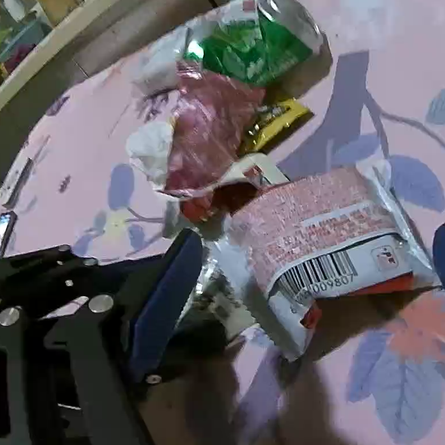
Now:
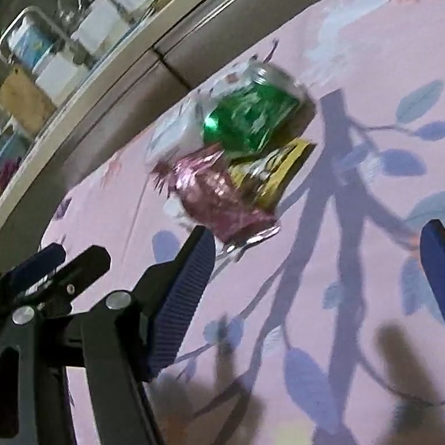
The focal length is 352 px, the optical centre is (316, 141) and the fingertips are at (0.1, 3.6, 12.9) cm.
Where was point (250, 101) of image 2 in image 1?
[255, 38]
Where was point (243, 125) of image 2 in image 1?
[236, 65]
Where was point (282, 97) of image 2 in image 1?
[290, 42]
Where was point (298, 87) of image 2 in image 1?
[317, 34]
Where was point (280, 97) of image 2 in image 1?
[288, 42]
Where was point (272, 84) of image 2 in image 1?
[284, 24]
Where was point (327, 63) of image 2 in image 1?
[362, 15]
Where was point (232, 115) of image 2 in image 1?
[225, 50]
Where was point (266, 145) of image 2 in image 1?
[261, 96]
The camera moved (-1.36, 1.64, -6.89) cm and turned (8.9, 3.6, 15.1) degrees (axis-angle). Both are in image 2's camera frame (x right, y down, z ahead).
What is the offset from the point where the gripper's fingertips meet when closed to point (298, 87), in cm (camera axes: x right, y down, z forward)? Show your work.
Match in image 1: (317, 34)
Lens distortion: small
Without the rotation = (317, 34) rotated by (-8.9, -3.6, -15.1) degrees = (275, 97)
Shift in x = 275 - 298 = -23 px
Pixels from centre = 275 - 316 = -41 px
Depth = (focal length · move right - pixels from centre · move ahead) / shift = (352 · (-1.36) - (-41) · (-6.89)) / (-23) = (-478.72 - 282.49) / (-23) = -761.21 / (-23) = 33.1 cm
Right of the camera = (x - centre x) · depth / focal length = (298 - 316) · 33.1 / 352 = -1.7 cm
Down from the camera = (y - centre y) · depth / focal length = (87 - 141) · 33.1 / 352 = -5.1 cm
Offset = (right, down, depth) - fingertips = (-1.7, -5.1, 33.1) - (0.1, 3.6, 12.9) = (-1.8, -8.7, 20.2) cm
Between the fingers? no
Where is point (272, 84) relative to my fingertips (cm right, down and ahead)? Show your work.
Match in image 1: (284, 24)
Lens distortion: too large to triangulate
Estimated depth ≈ 29.7 cm
Right of the camera = (x - centre x) · depth / focal length = (272 - 316) · 29.7 / 352 = -3.7 cm
Down from the camera = (y - centre y) · depth / focal length = (84 - 141) · 29.7 / 352 = -4.8 cm
Offset = (right, down, depth) - fingertips = (-3.7, -4.8, 29.7) - (0.1, 3.6, 12.9) = (-3.8, -8.4, 16.8) cm
Between the fingers? no
